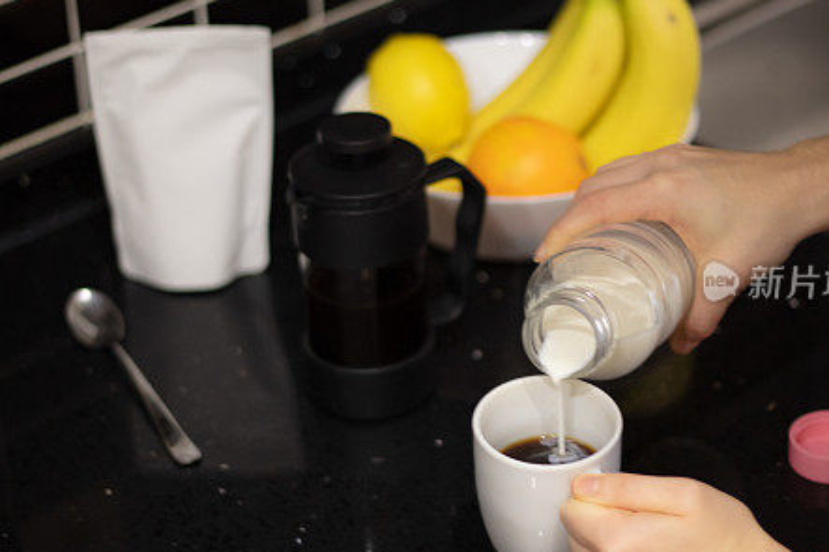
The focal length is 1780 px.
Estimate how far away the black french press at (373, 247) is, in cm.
117.1
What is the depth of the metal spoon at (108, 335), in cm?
127.8
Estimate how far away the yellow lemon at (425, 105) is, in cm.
139.9
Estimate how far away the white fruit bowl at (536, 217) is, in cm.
133.9
